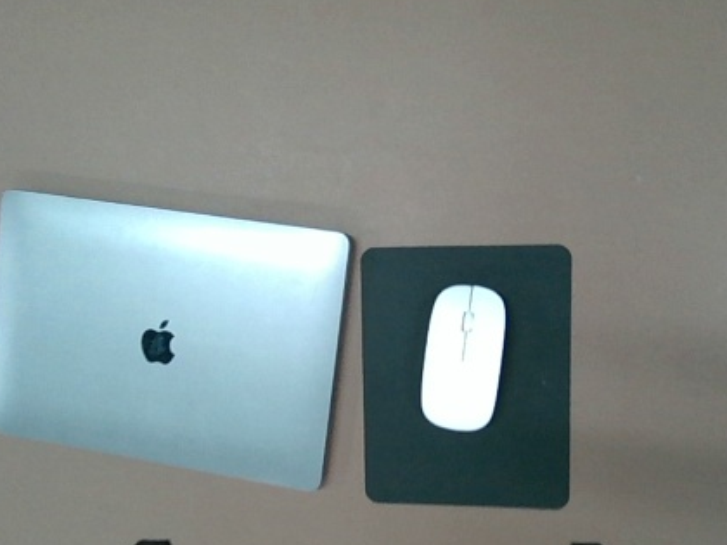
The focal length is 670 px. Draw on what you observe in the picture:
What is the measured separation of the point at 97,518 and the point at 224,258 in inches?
10.21

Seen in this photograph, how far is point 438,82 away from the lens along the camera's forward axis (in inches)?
20.69

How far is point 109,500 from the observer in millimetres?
587

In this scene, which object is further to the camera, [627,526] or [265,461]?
[265,461]

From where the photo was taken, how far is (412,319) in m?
0.530

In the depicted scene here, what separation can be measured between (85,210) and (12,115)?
0.105 metres

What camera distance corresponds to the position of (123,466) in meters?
0.583

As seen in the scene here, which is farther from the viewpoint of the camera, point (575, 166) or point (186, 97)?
point (186, 97)

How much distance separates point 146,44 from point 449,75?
9.83 inches

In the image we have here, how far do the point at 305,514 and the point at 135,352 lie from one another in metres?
0.197

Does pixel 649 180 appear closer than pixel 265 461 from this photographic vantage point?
Yes

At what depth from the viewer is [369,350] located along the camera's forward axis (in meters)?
0.538

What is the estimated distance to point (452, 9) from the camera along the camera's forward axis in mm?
523

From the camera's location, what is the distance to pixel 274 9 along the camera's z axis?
55.2 cm

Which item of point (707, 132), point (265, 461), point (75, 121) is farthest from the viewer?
point (75, 121)

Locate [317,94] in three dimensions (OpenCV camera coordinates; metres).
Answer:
(-0.035, -0.140, 0.545)

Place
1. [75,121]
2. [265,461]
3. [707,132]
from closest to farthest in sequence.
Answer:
1. [707,132]
2. [265,461]
3. [75,121]

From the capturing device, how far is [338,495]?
545mm

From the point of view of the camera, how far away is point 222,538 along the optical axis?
1.858ft

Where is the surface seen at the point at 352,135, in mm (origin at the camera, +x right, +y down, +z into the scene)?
(-8, -107, 539)

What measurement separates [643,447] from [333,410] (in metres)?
0.247

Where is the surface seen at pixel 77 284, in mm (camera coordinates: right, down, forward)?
(-241, 11, 584)

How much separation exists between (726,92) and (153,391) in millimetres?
508
